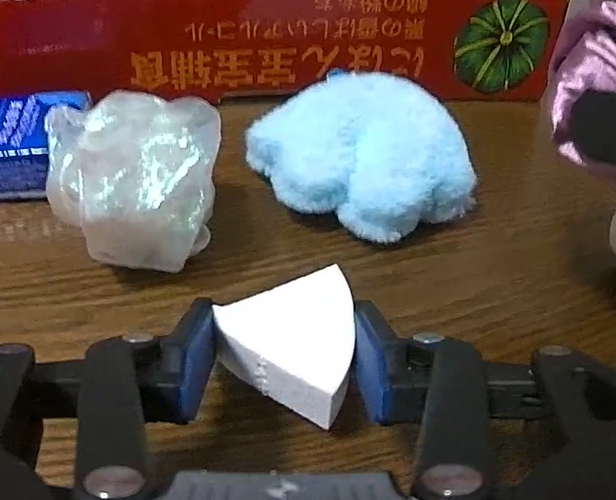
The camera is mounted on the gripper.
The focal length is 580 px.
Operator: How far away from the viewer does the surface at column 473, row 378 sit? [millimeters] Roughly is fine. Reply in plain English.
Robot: Relative to the camera, the surface at column 473, row 378 sits at a depth of 91 millimetres.
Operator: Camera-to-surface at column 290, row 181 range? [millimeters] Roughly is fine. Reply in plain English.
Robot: The surface at column 290, row 181 appears at a camera distance of 214 millimetres.
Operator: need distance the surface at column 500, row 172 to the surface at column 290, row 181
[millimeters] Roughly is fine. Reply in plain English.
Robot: A string stretched from the surface at column 500, row 172 to the surface at column 290, row 181 would measure 107 millimetres.
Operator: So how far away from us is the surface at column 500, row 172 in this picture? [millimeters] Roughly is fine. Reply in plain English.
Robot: The surface at column 500, row 172 lies at roughly 260 millimetres from the camera.
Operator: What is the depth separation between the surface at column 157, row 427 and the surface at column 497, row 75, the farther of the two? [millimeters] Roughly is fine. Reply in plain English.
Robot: Subtracting the depth of the surface at column 157, row 427 from that of the surface at column 497, row 75 gives 140 millimetres.
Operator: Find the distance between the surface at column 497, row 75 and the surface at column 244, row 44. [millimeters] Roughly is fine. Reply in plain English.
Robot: Going straight from the surface at column 497, row 75 to the surface at column 244, row 44 covers 140 millimetres.
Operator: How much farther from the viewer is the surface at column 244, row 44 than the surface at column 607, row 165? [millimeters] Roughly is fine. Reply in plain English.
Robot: Compared with the surface at column 607, row 165, the surface at column 244, row 44 is farther from the lens by 127 millimetres.
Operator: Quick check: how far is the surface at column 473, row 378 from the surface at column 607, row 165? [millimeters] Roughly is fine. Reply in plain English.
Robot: Measured in 3D, the distance from the surface at column 473, row 378 to the surface at column 607, row 165 is 84 millimetres.
